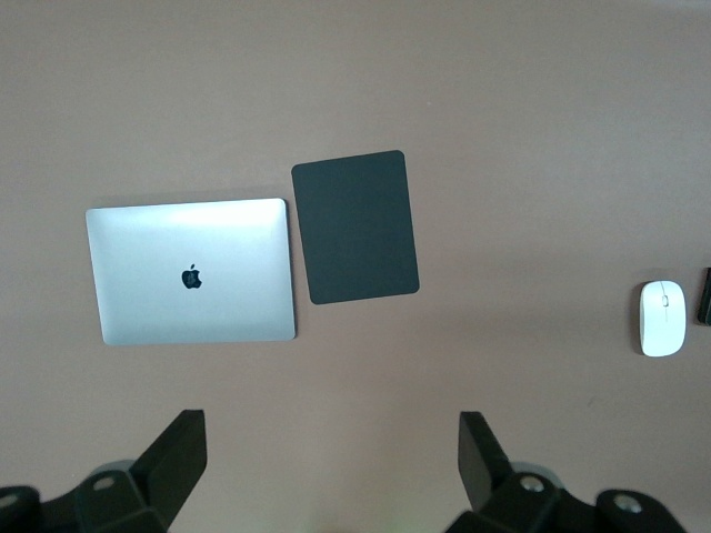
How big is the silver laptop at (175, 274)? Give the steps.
True size ≈ 30.4 cm
Endpoints: (95, 279), (290, 268)
Size in pixels = sqrt((290 - 95)^2 + (279 - 268)^2) = 195 px
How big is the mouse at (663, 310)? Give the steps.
True size ≈ 11.1 cm
Endpoints: (663, 281), (663, 355)
Size in pixels = 355 - 281 = 74 px
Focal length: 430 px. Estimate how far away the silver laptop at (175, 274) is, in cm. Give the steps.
Depth = focal length * true size / size in pixels = 430 * 30.4 / 195 = 67.0 cm
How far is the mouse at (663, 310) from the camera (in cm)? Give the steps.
Depth = focal length * true size / size in pixels = 430 * 11.1 / 74 = 64.5 cm
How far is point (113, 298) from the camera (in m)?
0.66
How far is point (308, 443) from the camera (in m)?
0.68
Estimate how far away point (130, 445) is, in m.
0.70
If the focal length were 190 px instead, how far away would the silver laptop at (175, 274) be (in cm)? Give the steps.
Depth = focal length * true size / size in pixels = 190 * 30.4 / 195 = 29.6 cm
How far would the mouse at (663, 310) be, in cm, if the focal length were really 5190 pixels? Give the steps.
Depth = focal length * true size / size in pixels = 5190 * 11.1 / 74 = 778.5 cm
